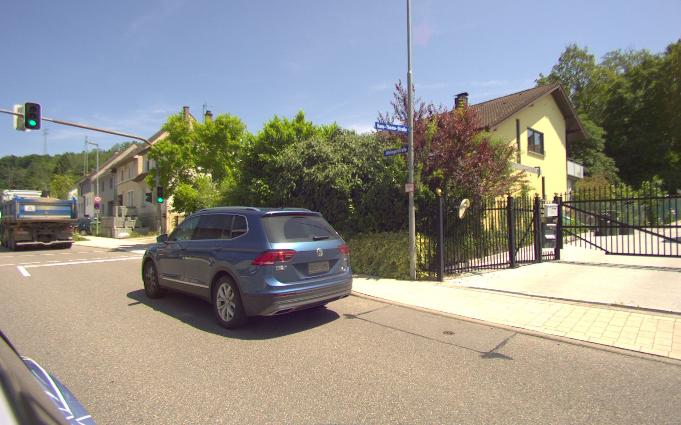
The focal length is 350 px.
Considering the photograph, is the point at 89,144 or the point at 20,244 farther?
the point at 89,144

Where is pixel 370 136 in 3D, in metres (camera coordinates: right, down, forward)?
(1.06, -2.21, 10.76)

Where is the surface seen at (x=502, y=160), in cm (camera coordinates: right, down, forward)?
(455, -135, 960)

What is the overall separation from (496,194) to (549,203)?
1795mm

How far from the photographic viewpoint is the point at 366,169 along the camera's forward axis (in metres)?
9.09

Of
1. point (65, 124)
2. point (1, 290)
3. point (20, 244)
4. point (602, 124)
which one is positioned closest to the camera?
point (1, 290)

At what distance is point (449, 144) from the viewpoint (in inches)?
364

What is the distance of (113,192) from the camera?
40.6 meters

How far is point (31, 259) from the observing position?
1430cm

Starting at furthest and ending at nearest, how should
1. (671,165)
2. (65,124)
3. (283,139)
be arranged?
(671,165) → (65,124) → (283,139)

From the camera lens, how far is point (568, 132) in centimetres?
2684

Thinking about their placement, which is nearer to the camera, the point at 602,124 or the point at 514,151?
the point at 514,151

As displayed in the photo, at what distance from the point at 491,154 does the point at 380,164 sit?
2670mm

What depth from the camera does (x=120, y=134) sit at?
16.6m

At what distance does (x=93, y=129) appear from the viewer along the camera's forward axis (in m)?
15.8

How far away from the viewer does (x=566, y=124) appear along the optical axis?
85.8ft

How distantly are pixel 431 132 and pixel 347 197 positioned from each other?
2.53 m

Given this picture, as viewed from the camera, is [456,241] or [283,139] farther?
[283,139]

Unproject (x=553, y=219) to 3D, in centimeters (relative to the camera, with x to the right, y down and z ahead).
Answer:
(577, 20, 934)

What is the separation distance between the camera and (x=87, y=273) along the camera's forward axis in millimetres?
9963

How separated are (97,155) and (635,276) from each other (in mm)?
37529

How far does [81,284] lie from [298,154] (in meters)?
6.25

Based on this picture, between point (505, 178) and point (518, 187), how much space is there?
1.61ft
